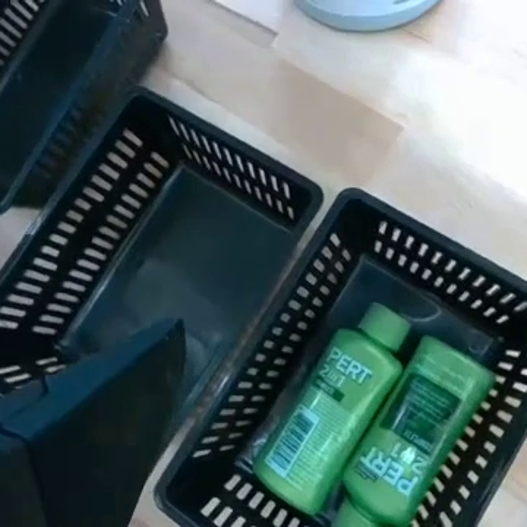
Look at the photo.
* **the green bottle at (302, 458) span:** 9.6 centimeters.
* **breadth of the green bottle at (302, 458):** 3.3 centimeters.
